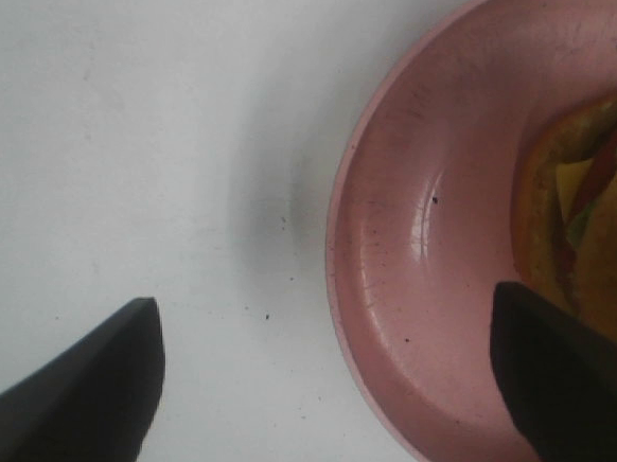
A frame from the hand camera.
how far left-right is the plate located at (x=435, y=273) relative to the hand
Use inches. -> 1.8in right
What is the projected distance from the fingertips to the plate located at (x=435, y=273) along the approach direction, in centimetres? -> about 7.9cm
